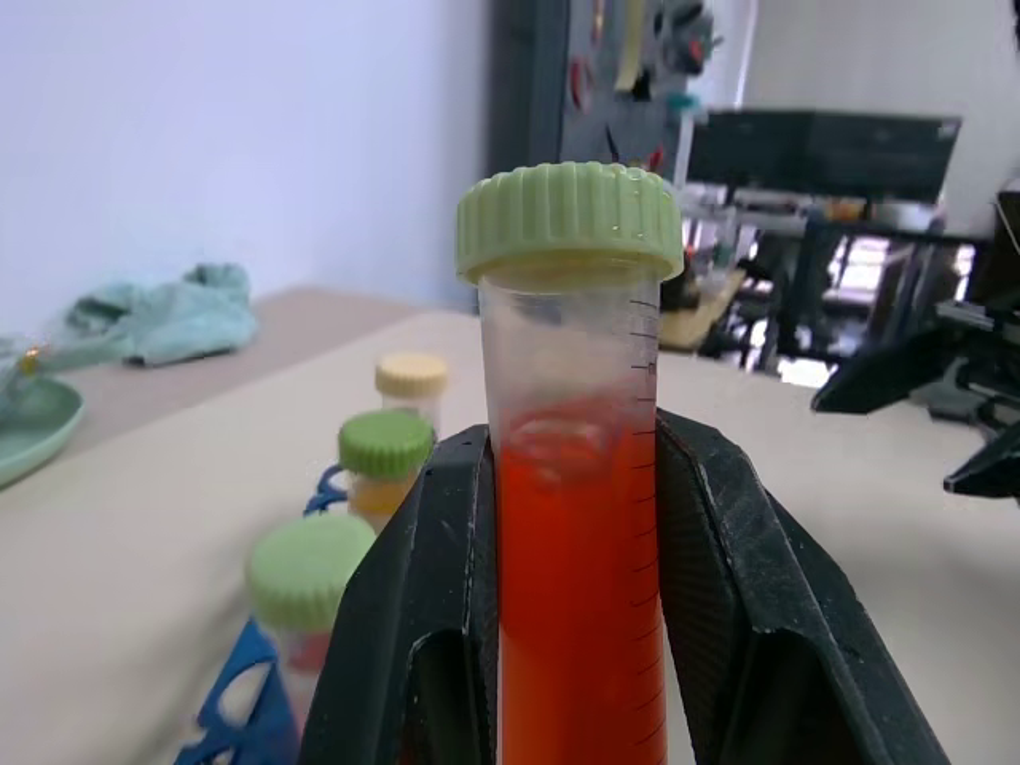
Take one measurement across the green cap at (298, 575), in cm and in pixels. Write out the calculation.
True span: about 3.1 cm
Opposite edges: (273, 627), (329, 514)
Span in pixels = sqrt((329 - 273)^2 + (627 - 514)^2) = 126 px
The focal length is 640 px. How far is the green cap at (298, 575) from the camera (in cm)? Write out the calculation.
Distance = focal length * true span / span in pixels = 640 * 3.1 / 126 = 15.7 cm
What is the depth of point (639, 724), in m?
0.089
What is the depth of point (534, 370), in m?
0.082
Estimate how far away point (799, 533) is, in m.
0.068
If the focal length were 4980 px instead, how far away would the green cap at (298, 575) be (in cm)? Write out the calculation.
Distance = focal length * true span / span in pixels = 4980 * 3.1 / 126 = 122.5 cm
